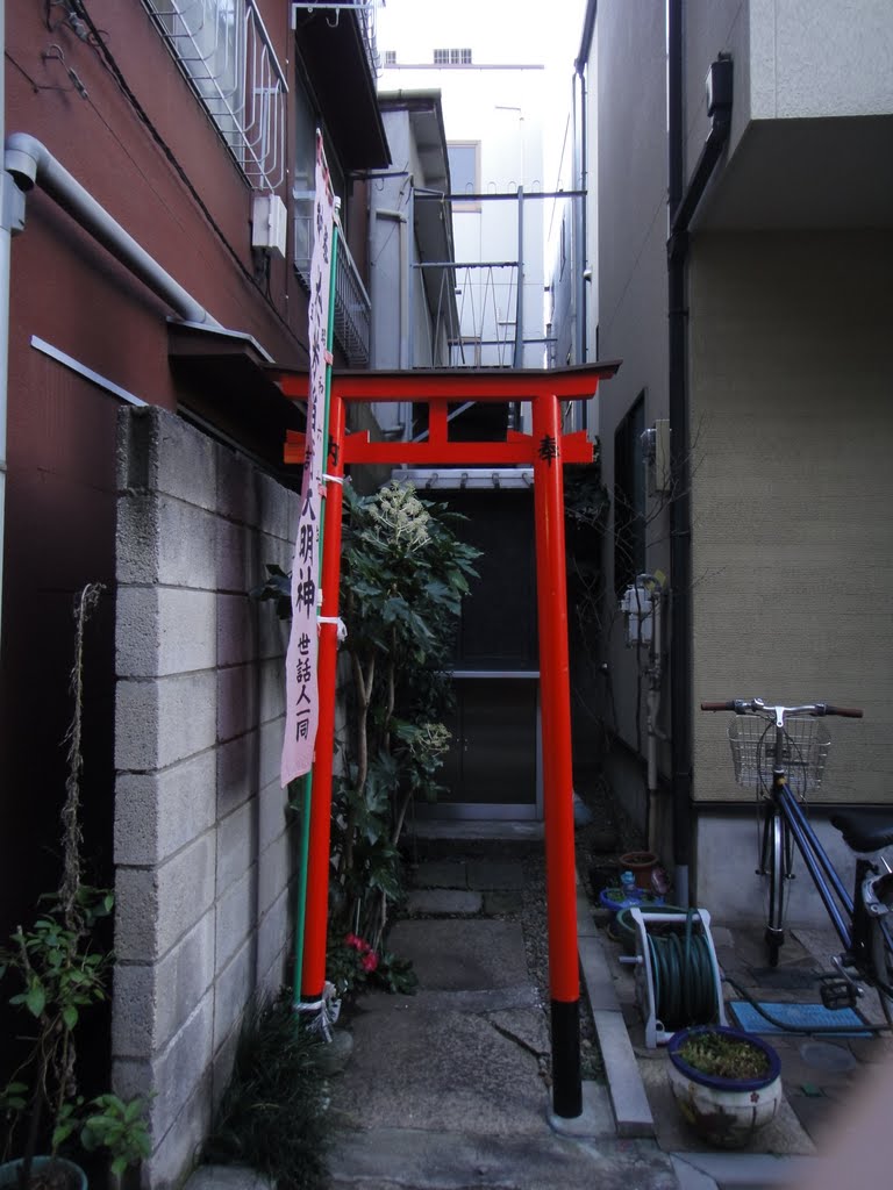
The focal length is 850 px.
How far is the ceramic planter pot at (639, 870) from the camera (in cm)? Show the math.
Edge pixels: (620, 862), (658, 862)
True span ≈ 25.9 cm
Apparent span = 658 − 620 = 38 px
Distance = focal length × true span ÷ apparent span = 850 × 25.9 ÷ 38 = 579.3 cm
